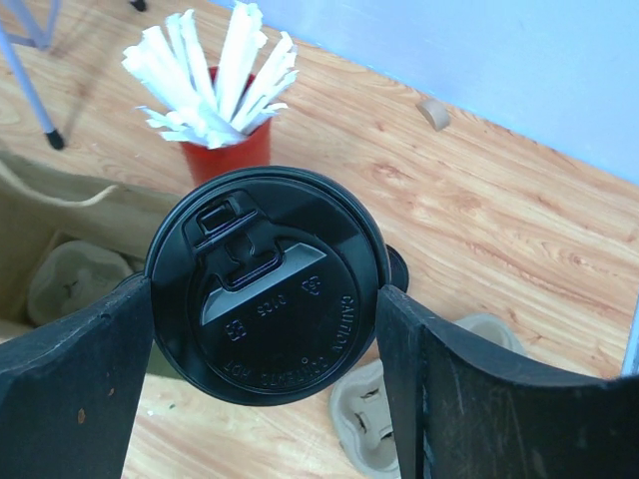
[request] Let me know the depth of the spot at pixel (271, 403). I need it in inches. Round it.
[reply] 6 in
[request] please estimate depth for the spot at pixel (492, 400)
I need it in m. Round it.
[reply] 0.07 m
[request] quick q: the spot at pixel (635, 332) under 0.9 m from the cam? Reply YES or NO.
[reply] YES
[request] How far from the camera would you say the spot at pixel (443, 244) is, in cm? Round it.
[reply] 58 cm
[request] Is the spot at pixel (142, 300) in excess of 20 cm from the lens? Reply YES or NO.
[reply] NO
